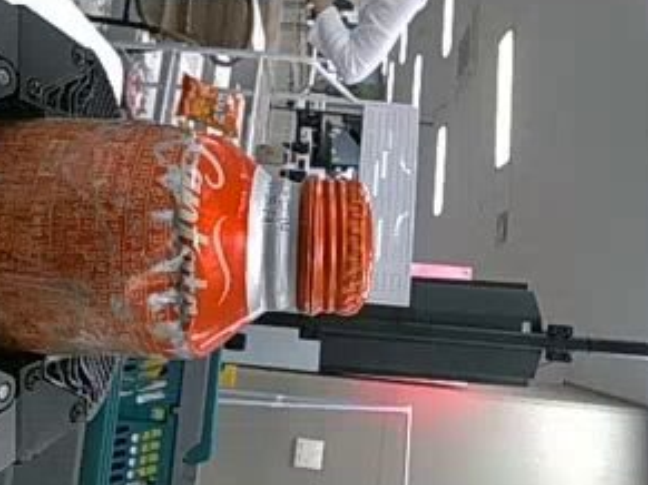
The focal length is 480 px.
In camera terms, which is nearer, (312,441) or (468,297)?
(468,297)

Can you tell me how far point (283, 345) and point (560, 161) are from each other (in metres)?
2.38

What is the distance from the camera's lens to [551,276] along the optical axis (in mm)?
3331

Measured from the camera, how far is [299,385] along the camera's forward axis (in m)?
2.27

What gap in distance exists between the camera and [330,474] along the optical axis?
2.21 m

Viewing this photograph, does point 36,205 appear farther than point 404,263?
No

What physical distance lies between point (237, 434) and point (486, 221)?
3301 millimetres

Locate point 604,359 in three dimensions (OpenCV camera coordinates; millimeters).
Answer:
(1504, 628, 2671)

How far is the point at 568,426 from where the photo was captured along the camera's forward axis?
2.24 metres

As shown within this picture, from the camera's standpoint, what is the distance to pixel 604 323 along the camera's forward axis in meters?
2.71

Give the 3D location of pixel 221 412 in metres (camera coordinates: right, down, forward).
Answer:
(-0.485, 0.800, 2.254)

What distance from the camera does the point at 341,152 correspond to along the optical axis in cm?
881.3

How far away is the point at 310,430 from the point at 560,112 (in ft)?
9.16

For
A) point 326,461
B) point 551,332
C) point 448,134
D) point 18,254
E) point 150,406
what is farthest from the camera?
point 448,134

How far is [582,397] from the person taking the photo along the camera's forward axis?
2.43 m

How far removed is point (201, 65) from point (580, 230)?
108.58 inches

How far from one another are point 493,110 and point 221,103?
12.739ft

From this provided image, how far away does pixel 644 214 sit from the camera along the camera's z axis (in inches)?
97.43

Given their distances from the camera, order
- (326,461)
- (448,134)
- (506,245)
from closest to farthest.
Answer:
(326,461) → (506,245) → (448,134)

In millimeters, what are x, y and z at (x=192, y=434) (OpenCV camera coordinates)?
(-147, 215, 533)

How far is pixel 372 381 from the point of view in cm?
227.5

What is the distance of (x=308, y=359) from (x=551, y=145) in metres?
2.46

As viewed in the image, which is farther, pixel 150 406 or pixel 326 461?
pixel 326 461
